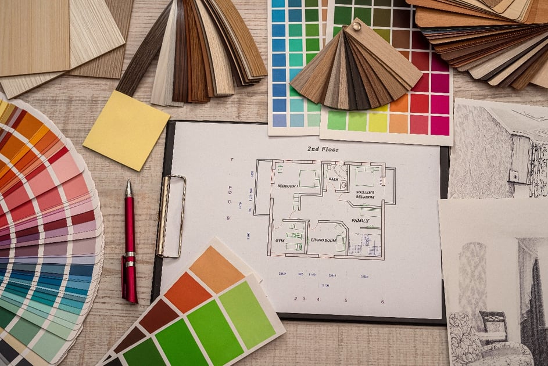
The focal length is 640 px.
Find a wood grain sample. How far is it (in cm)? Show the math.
Location: (357, 71)
Opposite edges: (289, 83), (419, 70)
Apparent size = sqrt((419 - 289)^2 + (83 - 70)^2) = 131 px
Physical size ≈ 14.7 cm
Depth = focal length * physical size / apparent size = 640 * 14.7 / 131 = 71.8 cm
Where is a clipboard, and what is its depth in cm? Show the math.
Location: (188, 214)
Opposite edges: (163, 186), (441, 283)
Apparent size = sqrt((441 - 163)^2 + (283 - 186)^2) = 294 px
Physical size ≈ 32.9 cm
Depth = focal length * physical size / apparent size = 640 * 32.9 / 294 = 71.6 cm
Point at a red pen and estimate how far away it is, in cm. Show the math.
Location: (129, 251)
Opposite edges: (128, 179), (129, 301)
Apparent size = sqrt((129 - 128)^2 + (301 - 179)^2) = 122 px
Physical size ≈ 13.4 cm
Depth = focal length * physical size / apparent size = 640 * 13.4 / 122 = 70.3 cm
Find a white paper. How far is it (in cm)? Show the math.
Location: (327, 217)
Opposite edges: (171, 168), (439, 261)
Apparent size = sqrt((439 - 171)^2 + (261 - 168)^2) = 284 px
Physical size ≈ 31.4 cm
Depth = focal length * physical size / apparent size = 640 * 31.4 / 284 = 70.8 cm
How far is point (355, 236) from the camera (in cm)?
70.2
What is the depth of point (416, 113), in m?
0.72
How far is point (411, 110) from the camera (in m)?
0.72
